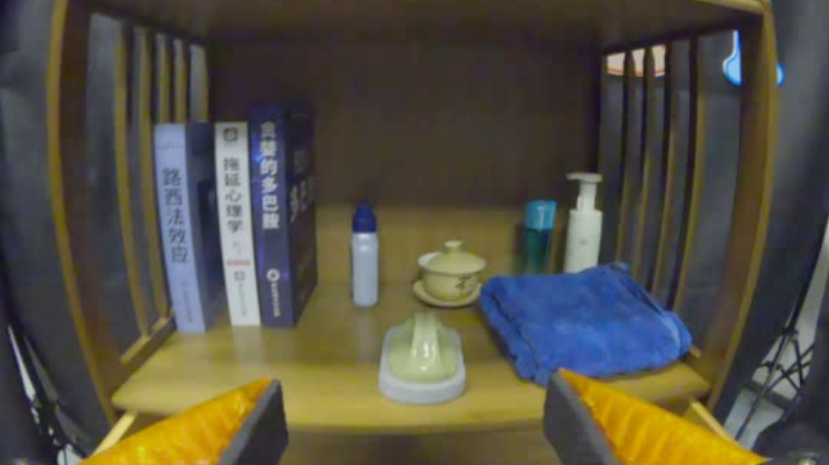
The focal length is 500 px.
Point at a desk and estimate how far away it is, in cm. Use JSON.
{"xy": [329, 382], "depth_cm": 41.5}
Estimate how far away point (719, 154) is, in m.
0.77
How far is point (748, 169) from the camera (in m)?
0.35
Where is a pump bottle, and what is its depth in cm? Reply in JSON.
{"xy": [585, 221], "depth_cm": 61.6}
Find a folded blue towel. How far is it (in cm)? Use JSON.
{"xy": [582, 321], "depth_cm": 43.9}
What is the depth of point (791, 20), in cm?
72.8
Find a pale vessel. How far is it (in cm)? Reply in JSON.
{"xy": [422, 359], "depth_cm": 39.5}
